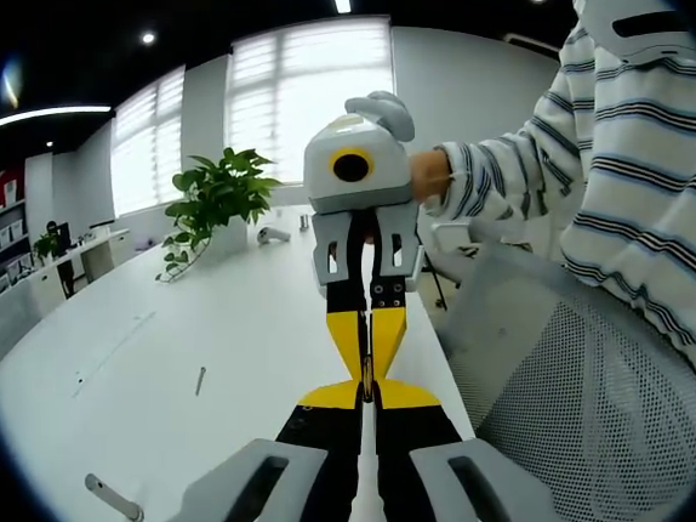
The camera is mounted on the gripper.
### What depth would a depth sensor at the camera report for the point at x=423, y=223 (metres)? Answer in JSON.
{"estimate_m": 2.33}

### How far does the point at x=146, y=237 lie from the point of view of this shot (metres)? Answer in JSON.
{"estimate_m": 2.69}

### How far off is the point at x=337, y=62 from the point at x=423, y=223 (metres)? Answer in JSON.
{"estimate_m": 1.82}

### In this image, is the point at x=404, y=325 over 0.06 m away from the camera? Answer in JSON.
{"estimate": true}

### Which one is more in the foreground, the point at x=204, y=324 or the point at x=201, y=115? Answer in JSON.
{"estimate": "point at x=204, y=324"}

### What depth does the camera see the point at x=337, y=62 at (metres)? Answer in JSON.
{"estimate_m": 1.93}

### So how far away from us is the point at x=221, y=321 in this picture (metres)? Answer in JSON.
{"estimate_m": 0.42}

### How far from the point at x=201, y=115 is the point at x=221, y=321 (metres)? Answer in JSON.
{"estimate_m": 2.80}

